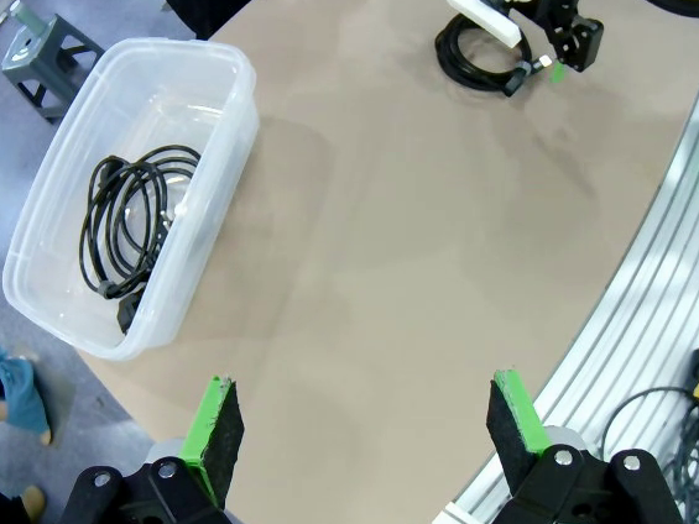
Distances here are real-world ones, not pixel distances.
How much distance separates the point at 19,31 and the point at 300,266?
1.85 metres

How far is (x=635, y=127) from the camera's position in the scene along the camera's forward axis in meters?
0.47

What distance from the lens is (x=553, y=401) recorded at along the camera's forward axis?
0.55 meters

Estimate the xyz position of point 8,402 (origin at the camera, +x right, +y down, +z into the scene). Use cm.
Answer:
(-124.6, 50.0, 123.4)

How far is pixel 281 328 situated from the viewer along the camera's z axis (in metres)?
0.46

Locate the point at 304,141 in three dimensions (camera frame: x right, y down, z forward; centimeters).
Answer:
(-5.2, -14.0, 50.8)

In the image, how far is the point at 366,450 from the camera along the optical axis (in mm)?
427

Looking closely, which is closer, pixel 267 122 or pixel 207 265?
pixel 207 265

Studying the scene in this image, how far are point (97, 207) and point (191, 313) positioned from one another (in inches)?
6.89

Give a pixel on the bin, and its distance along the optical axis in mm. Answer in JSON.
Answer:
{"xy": [225, 126], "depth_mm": 402}

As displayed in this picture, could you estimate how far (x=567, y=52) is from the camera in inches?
15.34

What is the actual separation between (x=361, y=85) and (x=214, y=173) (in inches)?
8.74

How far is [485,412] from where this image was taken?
16.66 inches

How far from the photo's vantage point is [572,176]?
0.47 metres

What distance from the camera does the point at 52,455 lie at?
4.480 ft

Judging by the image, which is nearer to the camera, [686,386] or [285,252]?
[285,252]

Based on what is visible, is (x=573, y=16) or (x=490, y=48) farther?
(x=490, y=48)

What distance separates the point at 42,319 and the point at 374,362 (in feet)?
1.13
